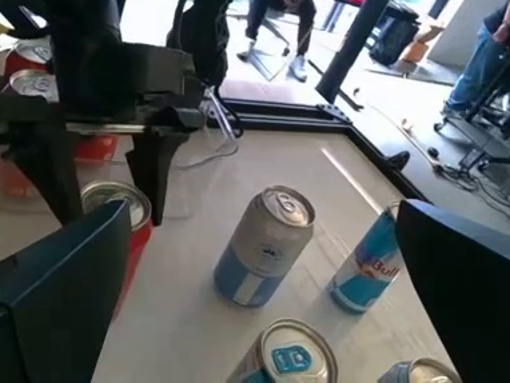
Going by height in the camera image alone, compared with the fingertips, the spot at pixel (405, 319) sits lower.
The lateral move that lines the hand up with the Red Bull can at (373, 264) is 14.3 cm to the right.
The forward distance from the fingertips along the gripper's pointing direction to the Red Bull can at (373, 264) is 28.5 cm.
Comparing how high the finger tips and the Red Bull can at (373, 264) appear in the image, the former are higher.
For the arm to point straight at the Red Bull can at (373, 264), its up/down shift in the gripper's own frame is 22.3 cm down.
